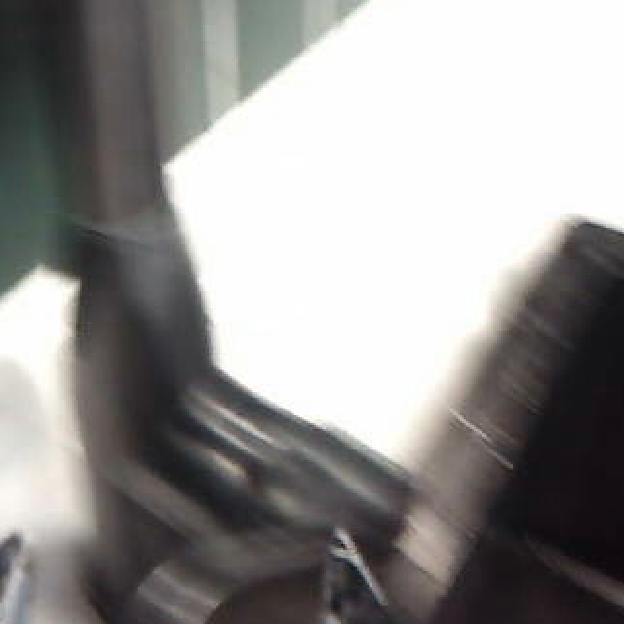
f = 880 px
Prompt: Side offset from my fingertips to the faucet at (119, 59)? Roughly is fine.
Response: left: 17 millimeters

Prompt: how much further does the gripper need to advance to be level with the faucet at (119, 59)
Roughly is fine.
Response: 86 millimeters

